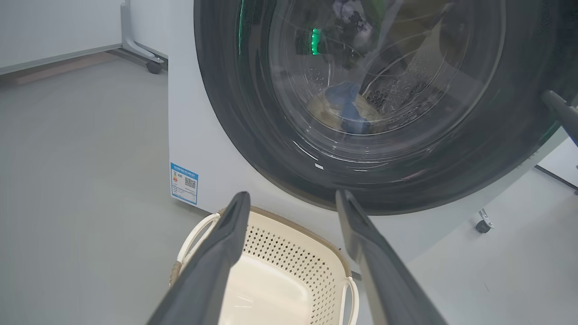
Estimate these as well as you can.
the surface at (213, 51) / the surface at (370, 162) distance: 0.289 metres.
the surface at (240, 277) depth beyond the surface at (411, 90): 0.155 metres.
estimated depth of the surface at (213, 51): 0.270 metres.
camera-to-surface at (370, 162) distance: 0.373 metres.
